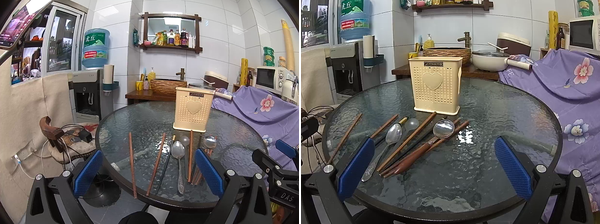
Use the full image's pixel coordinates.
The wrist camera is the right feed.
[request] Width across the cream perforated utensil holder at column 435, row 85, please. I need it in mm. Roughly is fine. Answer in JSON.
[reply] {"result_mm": 136}
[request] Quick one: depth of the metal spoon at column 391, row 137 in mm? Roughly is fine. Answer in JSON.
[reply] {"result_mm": 305}
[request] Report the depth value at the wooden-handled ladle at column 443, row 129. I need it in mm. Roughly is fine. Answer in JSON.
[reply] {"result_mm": 313}
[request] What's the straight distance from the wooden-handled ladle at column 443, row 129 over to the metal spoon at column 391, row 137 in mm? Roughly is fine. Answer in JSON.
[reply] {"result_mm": 113}
